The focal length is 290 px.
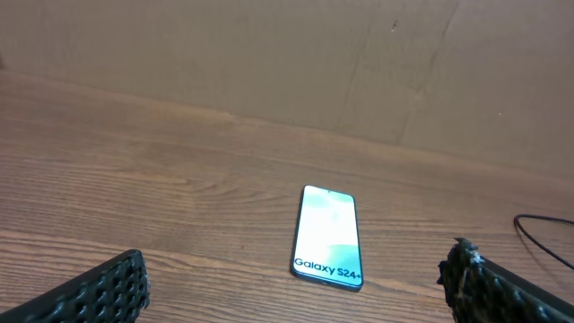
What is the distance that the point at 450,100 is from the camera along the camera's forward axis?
0.593m

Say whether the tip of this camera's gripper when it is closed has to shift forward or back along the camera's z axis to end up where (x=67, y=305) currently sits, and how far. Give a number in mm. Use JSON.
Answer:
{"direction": "back", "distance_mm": 32}

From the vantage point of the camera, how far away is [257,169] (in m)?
0.446

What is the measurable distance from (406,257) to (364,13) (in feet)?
1.338

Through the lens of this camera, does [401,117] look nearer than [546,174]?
Yes

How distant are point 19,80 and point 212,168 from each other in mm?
417

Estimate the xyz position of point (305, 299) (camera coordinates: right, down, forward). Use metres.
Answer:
(0.017, 0.129, 0.275)

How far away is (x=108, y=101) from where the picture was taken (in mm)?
527

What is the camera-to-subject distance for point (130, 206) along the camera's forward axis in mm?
327

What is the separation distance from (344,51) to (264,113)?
19.3 cm

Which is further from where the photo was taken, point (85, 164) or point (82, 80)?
point (82, 80)

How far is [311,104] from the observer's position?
58.4cm

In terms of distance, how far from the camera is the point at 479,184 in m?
0.564

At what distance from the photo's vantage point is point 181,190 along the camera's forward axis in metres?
0.368

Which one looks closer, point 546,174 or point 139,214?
point 139,214

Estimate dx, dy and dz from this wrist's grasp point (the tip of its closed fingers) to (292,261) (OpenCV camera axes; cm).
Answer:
(0.6, 6.8, 20.3)

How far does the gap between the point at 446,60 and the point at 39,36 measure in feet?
2.412

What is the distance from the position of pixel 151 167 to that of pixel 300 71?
316 mm

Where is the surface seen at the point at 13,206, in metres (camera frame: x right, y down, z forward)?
(-0.280, 0.045, 0.294)

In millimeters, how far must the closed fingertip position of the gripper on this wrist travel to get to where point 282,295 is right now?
201

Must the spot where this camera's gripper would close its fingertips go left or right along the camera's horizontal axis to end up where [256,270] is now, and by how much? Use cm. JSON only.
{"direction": "left", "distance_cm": 3.0}

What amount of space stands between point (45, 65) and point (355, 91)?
578 mm

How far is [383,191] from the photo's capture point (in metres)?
0.465

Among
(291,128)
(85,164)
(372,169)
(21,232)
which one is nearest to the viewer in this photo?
(21,232)

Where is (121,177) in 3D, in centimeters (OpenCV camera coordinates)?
(-21.0, 1.9, 36.6)

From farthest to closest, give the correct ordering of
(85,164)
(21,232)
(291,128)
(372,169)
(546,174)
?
1. (546,174)
2. (291,128)
3. (372,169)
4. (85,164)
5. (21,232)

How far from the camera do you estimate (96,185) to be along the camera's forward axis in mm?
344
